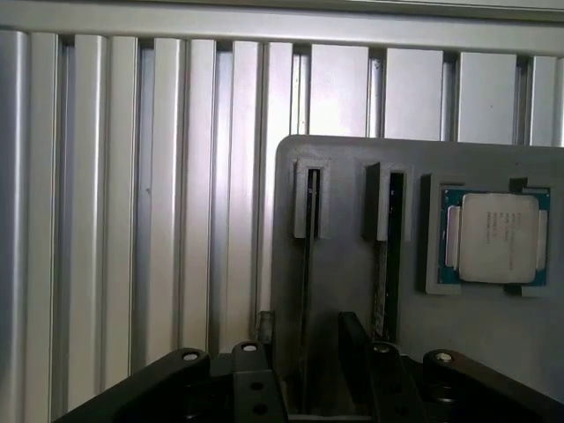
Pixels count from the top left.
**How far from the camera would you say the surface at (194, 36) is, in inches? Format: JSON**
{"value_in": 7.0}

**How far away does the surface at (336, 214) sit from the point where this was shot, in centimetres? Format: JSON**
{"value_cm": 17.4}

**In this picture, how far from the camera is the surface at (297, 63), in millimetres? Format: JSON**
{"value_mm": 183}

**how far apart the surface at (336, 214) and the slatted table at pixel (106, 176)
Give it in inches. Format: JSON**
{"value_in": 4.7}

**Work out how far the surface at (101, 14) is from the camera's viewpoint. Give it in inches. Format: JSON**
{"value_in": 6.9}

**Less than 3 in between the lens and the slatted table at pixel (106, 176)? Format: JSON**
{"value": false}

